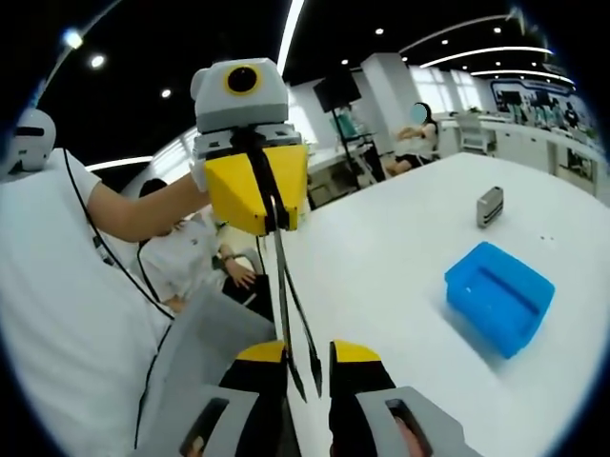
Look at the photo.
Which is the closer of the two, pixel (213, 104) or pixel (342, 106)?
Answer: That would be pixel (213, 104).
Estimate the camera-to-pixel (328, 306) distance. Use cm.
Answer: 36 centimetres, roughly.
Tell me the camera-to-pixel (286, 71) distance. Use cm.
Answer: The depth is 301 centimetres.
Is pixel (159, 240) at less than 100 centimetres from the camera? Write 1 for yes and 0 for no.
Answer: 1
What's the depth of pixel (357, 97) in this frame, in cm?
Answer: It's about 139 centimetres away.
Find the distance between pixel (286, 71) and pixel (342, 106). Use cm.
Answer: The distance is about 285 centimetres.
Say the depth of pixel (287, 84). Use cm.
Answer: I'd estimate 339 centimetres.
